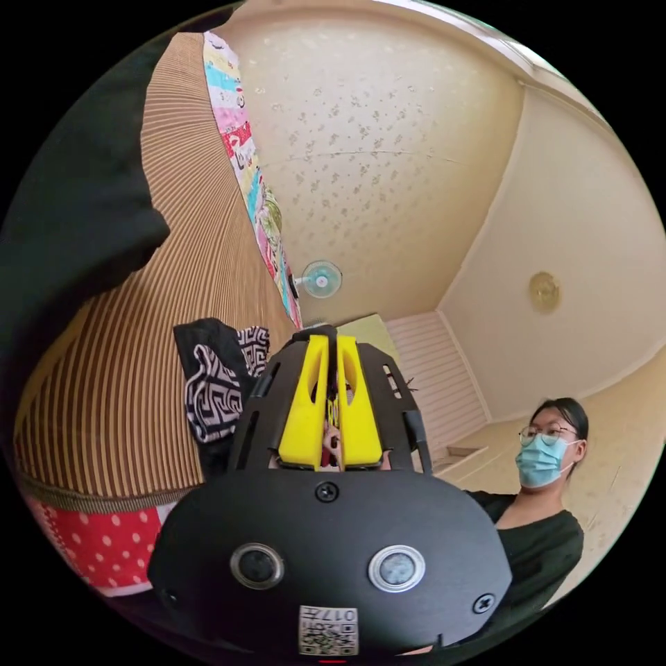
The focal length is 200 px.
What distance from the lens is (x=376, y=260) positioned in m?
2.31

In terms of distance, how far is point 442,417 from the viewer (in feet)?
9.24

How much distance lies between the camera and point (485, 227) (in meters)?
1.97

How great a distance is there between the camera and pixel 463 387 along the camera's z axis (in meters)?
2.98

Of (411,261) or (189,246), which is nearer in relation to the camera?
(189,246)

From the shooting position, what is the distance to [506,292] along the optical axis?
6.683ft

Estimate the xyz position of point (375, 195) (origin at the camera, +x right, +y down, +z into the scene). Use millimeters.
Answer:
(398, -1385, 1567)

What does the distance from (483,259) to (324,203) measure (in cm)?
242.0

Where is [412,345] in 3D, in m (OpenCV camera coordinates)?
(1.400, 0.113, 3.348)

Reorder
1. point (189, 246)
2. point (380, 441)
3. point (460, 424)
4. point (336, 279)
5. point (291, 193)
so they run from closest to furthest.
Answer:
point (380, 441), point (189, 246), point (291, 193), point (336, 279), point (460, 424)

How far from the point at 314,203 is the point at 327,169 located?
1.114ft

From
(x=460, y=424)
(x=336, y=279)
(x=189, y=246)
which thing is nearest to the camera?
(x=189, y=246)

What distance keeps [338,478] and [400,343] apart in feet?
11.57

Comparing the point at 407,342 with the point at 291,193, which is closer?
the point at 291,193

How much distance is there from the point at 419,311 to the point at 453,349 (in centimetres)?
99.1

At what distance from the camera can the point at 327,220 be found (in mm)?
1704

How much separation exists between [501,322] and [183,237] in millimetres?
3391

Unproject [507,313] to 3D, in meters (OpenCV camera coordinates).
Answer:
(2.449, -0.372, 2.103)

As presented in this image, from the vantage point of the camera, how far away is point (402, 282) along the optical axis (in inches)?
109.45

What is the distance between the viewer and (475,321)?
2.82 metres

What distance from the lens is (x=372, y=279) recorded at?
259.7 centimetres

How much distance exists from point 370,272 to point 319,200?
120.0cm

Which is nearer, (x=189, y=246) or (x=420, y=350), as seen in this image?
(x=189, y=246)
